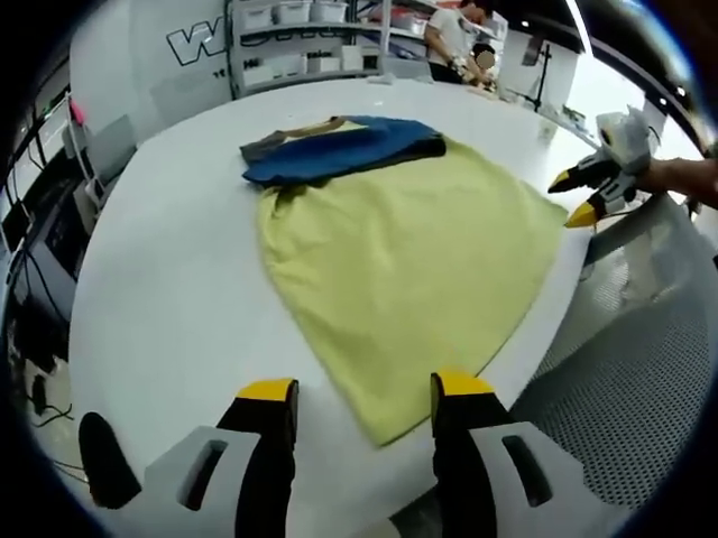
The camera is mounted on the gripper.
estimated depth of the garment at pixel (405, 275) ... 0.175 m
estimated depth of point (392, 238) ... 0.197 m
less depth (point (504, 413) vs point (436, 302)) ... point (504, 413)
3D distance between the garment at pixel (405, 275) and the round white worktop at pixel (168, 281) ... 0.210 m
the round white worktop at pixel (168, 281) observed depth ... 0.165 m
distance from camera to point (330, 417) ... 0.115 m
